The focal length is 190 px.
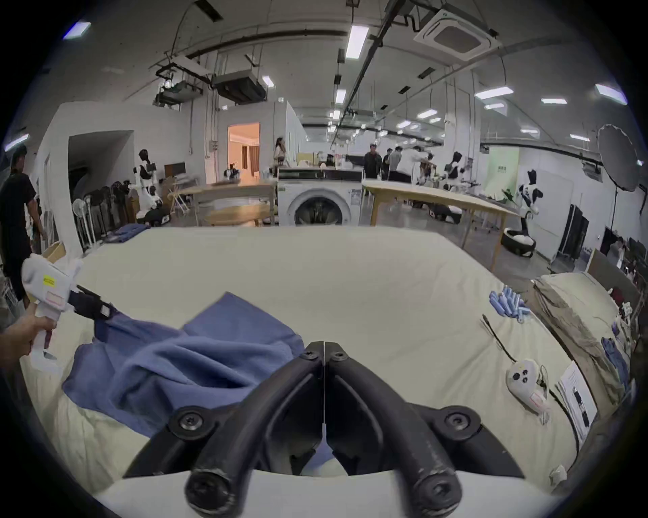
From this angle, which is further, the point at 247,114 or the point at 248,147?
the point at 248,147

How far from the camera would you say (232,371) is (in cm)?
21.8

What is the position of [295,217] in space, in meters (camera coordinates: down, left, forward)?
(-0.302, 0.206, 1.353)

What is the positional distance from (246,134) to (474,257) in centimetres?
693.2

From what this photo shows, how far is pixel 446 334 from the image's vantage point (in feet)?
1.05

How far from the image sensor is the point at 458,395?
0.20 meters

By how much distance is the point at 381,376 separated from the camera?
250mm

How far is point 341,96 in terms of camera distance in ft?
16.44

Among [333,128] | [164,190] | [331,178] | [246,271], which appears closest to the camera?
[246,271]

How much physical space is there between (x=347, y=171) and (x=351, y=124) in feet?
24.09

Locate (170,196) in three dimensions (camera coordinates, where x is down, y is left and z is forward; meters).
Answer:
(-0.517, 1.263, 1.195)

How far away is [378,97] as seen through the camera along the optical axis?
594.5 centimetres

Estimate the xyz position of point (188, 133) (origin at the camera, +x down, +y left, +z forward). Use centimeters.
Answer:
(-381.1, 410.3, 401.4)

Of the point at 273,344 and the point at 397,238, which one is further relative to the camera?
the point at 397,238

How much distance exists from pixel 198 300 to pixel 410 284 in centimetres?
53.8

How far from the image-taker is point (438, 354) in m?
0.28

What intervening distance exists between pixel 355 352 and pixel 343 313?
0.326 feet

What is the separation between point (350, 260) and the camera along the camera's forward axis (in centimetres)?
59.5

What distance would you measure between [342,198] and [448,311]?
1058mm

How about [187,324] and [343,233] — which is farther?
[343,233]

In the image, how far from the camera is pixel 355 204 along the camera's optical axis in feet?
4.25

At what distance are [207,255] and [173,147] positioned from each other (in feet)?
19.37

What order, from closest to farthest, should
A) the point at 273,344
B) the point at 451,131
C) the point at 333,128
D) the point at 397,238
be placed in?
1. the point at 273,344
2. the point at 397,238
3. the point at 451,131
4. the point at 333,128
